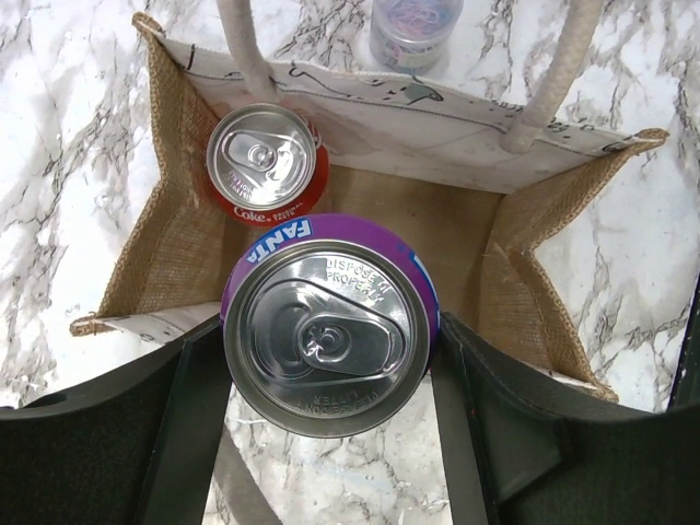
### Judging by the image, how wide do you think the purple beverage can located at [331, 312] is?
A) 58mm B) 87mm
A) 58mm

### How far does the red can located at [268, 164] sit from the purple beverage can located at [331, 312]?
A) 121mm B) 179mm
A) 121mm

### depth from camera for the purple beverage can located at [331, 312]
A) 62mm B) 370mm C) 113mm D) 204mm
C) 113mm

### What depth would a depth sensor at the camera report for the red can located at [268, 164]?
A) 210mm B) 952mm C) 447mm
A) 210mm

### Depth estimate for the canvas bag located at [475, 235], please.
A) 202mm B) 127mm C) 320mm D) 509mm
C) 320mm

